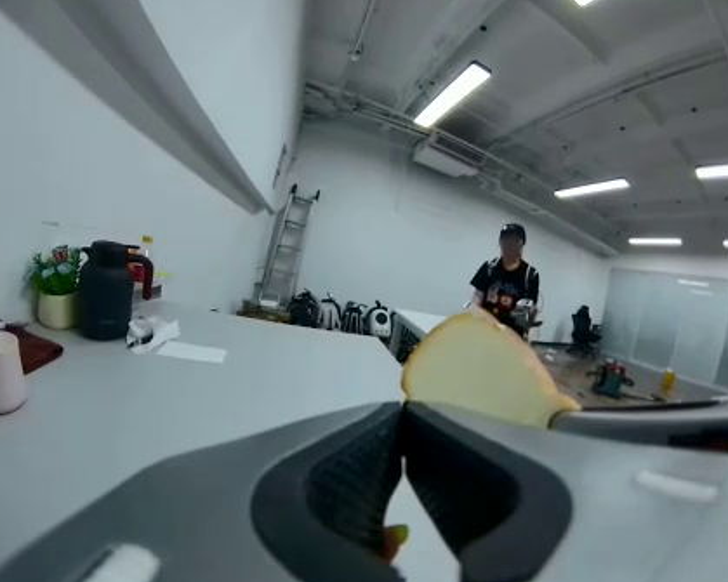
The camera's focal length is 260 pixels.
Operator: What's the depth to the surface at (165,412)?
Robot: 0.36 m
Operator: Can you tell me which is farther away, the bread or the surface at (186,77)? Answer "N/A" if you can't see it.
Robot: the surface at (186,77)
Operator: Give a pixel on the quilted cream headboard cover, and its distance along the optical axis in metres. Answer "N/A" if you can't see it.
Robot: N/A
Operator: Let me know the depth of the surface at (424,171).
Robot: 3.92 m
